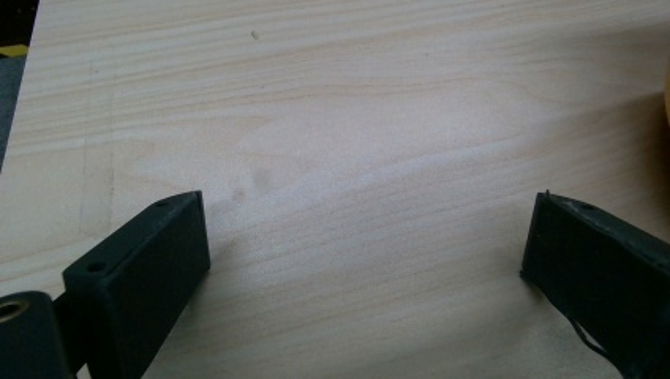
From the camera's point of view, is the spot at (613, 133) or the spot at (514, 310) farther away?
The spot at (613, 133)

Compare the depth of the spot at (417, 38) and the spot at (526, 311); which is closer to the camera?
The spot at (526, 311)

Please tell me the depth of the spot at (463, 269) as seen from the camera.
0.098 m

Could you estimate how far the spot at (217, 296) is from the camera?
0.096 m

Let me check the distance from the spot at (217, 296) to the spot at (613, 133).
0.141 m

